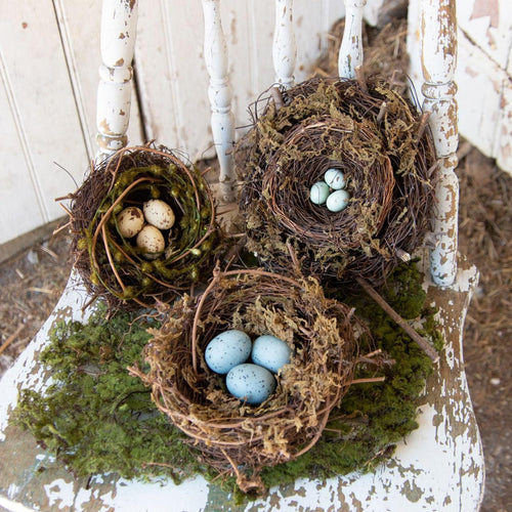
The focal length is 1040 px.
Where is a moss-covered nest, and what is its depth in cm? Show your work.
Pixel: (296, 381)
Edge pixels: (187, 434), (329, 299)
Apparent size = sqrt((329 - 187)^2 + (434 - 299)^2) = 196 px
Actual size ≈ 14.7 cm
Distance = focal length * actual size / apparent size = 1040 * 14.7 / 196 = 78.0 cm
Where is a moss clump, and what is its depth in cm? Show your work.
Pixel: (156, 446)
Edge pixels: (14, 416), (423, 382)
Apparent size = sqrt((423 - 14)^2 + (416 - 382)^2) = 410 px
Actual size ≈ 32.6 cm
Distance = focal length * actual size / apparent size = 1040 * 32.6 / 410 = 82.7 cm
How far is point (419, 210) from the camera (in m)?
0.839
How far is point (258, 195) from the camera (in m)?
0.883
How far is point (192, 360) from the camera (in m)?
0.812
